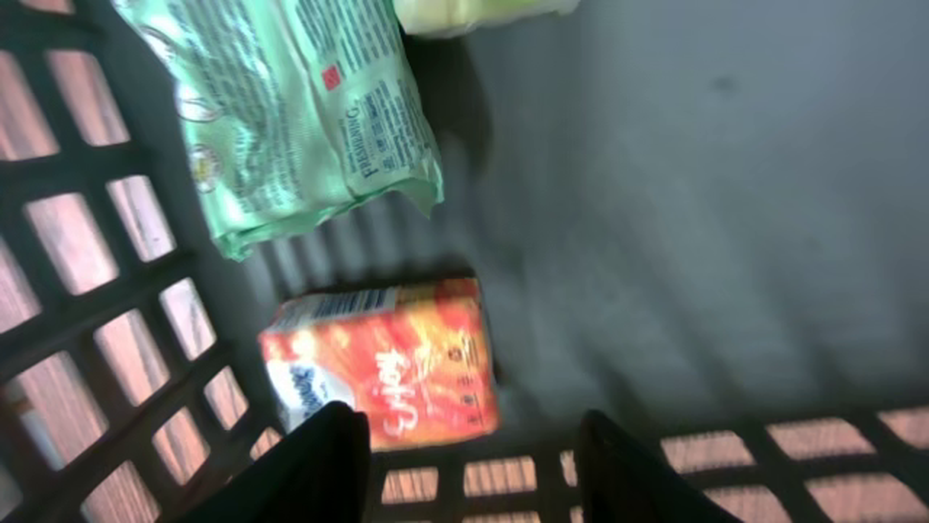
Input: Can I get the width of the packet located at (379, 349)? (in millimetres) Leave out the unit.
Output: 75
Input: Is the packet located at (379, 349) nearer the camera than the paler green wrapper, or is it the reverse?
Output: paler green wrapper
